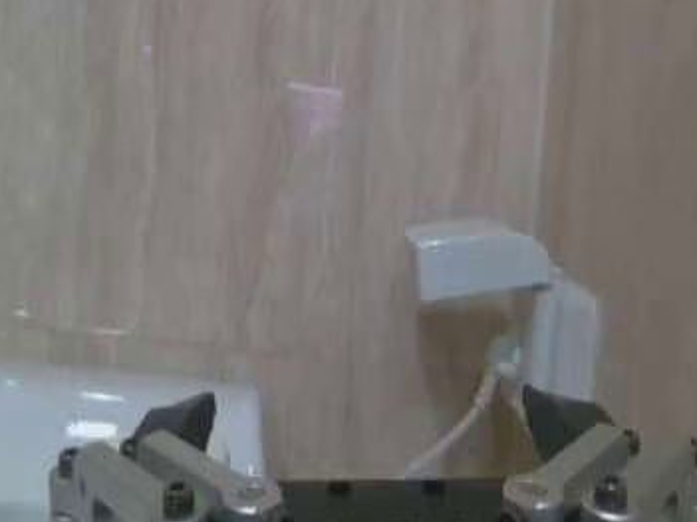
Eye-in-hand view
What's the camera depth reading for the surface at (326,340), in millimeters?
637 mm
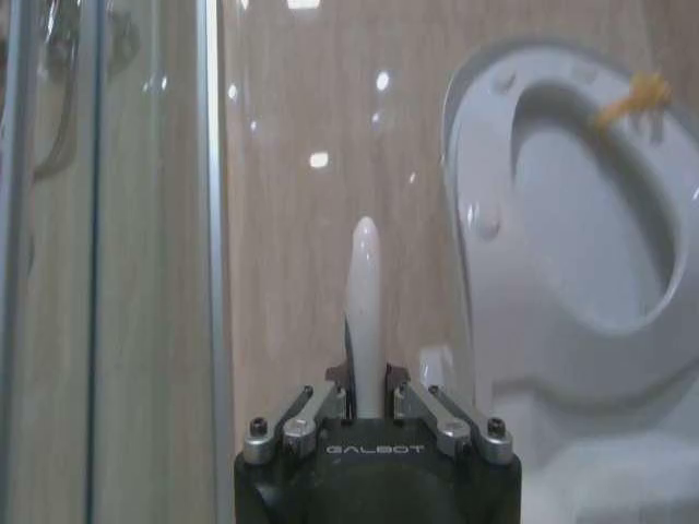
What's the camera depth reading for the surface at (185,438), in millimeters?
679 mm
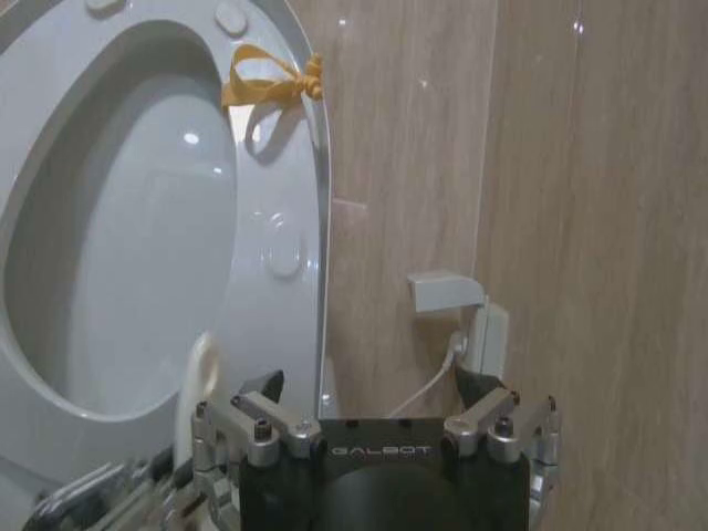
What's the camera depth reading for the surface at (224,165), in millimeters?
385 mm
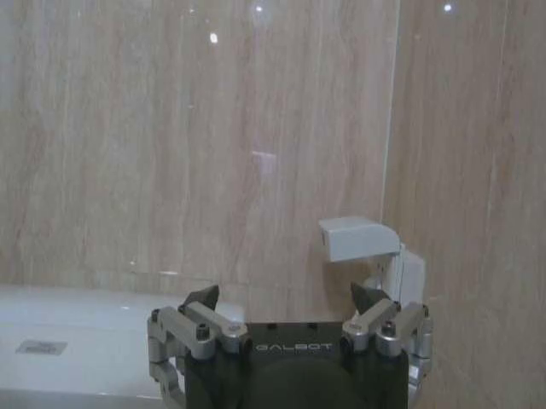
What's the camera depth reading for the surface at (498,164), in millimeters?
306 mm
